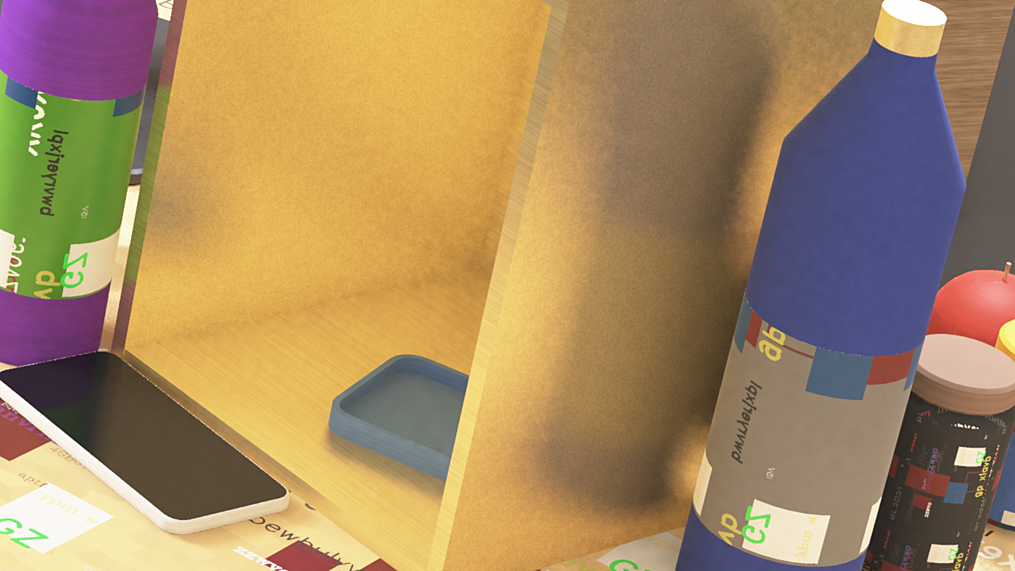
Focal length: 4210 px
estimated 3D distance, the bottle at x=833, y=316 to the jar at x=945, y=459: 0.14 m
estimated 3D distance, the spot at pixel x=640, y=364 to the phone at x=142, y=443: 0.25 m
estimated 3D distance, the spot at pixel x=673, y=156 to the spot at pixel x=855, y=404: 0.14 m
